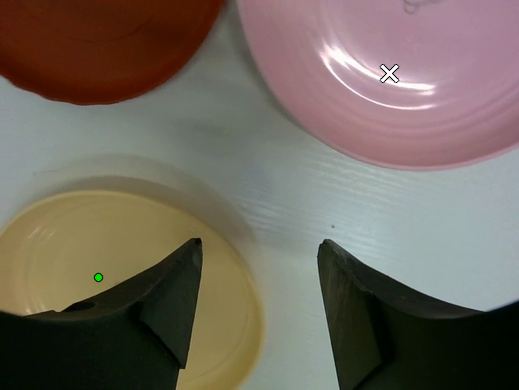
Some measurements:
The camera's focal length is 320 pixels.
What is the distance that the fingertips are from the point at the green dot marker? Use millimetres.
155

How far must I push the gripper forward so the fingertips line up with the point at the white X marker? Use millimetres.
90

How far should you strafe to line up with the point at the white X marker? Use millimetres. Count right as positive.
+74

